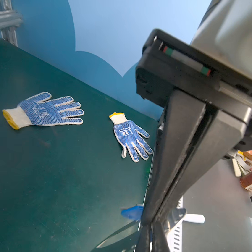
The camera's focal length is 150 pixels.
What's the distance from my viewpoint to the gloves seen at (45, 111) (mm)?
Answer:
553 millimetres
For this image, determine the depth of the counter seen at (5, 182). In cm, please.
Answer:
39.2 centimetres
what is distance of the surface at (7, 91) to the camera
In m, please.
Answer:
0.566 metres
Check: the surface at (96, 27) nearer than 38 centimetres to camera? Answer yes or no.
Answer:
No
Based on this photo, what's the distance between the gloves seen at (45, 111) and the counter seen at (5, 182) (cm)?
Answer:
23.0 centimetres
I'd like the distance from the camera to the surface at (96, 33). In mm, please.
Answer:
651 millimetres
